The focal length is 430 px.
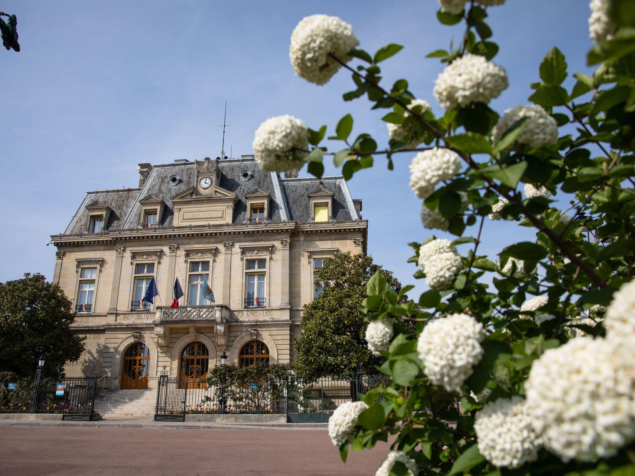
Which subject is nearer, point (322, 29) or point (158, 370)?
point (322, 29)

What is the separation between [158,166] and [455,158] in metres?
34.5

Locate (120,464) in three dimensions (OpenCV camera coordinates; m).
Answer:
(-3.55, 4.06, 7.80)

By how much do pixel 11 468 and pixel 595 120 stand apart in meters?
9.11

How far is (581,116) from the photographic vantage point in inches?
83.9

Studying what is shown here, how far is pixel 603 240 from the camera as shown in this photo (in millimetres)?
3379

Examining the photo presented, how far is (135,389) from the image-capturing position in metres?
26.9

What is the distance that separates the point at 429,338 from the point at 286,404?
18.9 metres

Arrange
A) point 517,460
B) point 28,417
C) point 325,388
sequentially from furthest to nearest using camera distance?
1. point 325,388
2. point 28,417
3. point 517,460

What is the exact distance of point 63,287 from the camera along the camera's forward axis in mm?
29782

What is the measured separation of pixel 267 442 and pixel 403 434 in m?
11.0

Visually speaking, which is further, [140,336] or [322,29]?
[140,336]

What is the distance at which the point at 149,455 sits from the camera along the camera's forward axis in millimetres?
8954

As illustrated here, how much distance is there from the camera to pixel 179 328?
2732 cm

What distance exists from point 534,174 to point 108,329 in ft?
100

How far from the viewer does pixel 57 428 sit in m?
16.2

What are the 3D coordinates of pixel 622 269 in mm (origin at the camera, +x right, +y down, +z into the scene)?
(1775, 183, 2510)

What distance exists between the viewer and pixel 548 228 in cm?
186

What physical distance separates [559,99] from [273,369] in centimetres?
2061

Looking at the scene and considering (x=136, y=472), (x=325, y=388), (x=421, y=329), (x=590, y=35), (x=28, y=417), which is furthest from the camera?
(x=325, y=388)

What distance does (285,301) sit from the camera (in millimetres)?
27276

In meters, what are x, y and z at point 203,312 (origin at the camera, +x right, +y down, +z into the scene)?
(-7.00, 4.57, 26.70)

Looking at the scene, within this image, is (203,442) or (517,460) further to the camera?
(203,442)
